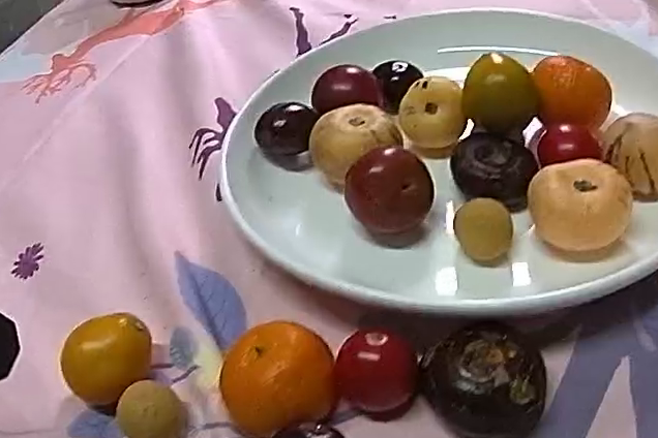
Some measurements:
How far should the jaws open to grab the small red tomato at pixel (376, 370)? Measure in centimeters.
3
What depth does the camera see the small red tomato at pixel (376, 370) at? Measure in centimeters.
23
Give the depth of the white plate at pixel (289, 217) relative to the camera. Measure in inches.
12
